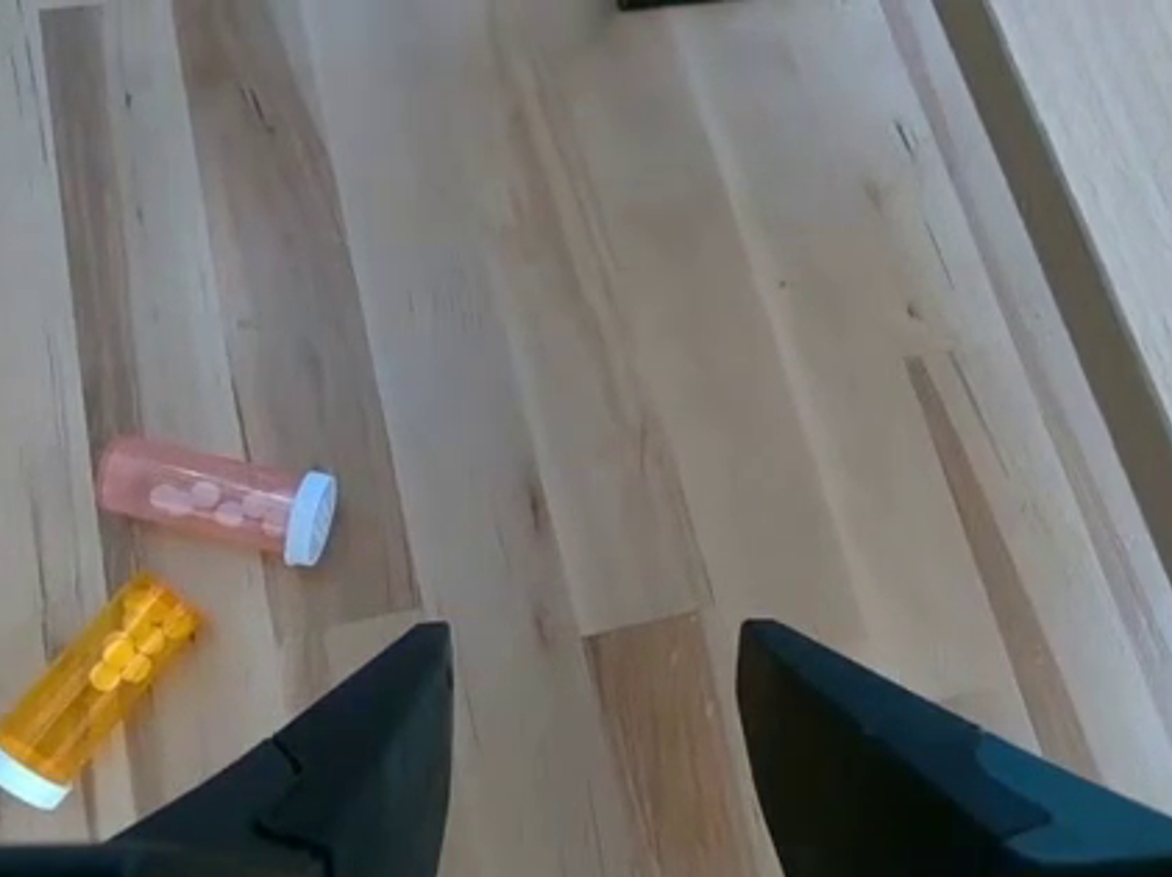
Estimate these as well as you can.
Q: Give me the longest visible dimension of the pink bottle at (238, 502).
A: 7 cm
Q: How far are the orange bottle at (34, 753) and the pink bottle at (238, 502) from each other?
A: 8 cm
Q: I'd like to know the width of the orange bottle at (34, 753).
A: 2 cm
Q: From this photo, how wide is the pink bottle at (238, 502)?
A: 2 cm
